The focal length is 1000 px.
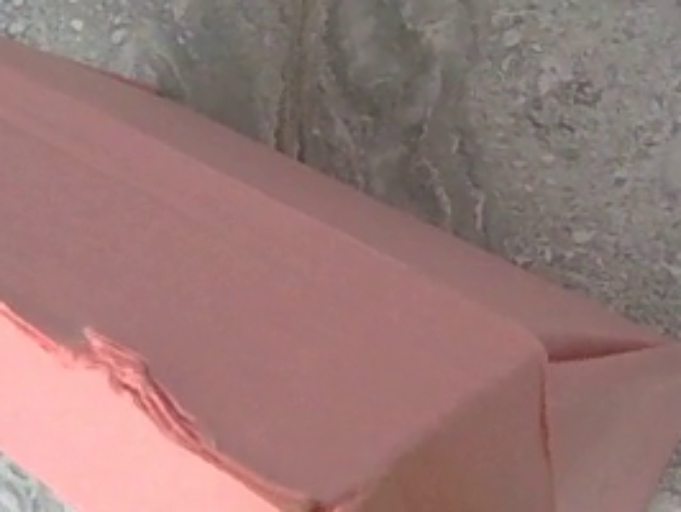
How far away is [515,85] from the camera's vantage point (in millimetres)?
212

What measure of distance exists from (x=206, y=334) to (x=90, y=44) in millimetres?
199

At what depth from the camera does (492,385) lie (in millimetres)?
93

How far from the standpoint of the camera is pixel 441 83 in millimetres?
220

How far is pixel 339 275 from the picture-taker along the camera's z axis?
0.10m

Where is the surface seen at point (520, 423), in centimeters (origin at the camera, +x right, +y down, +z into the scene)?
(1.8, 1.6, 9.8)

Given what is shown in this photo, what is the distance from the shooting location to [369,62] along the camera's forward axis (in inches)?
9.05

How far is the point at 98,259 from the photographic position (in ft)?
0.34

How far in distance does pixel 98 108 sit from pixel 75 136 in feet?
0.03

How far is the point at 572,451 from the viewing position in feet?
0.38

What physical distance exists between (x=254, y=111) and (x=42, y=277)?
150 mm

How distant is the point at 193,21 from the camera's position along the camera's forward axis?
0.26 m

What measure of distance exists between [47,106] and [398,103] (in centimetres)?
10.6

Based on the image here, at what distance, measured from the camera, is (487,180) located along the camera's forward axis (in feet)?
0.70

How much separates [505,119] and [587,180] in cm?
2.3

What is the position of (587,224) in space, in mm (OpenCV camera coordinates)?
(51, -7, 202)

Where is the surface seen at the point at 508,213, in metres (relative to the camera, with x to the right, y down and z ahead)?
(0.036, -0.009, 0.211)
